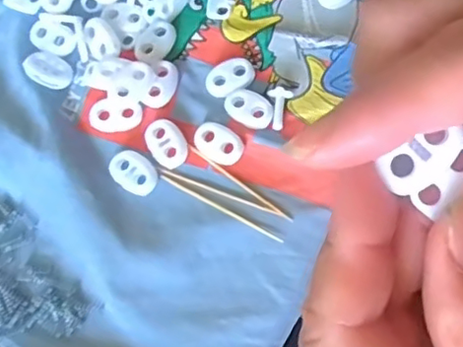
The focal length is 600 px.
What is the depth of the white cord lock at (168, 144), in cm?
26.4
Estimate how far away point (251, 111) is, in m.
0.265
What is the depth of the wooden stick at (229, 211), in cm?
25.6
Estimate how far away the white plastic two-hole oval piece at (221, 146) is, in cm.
26.4
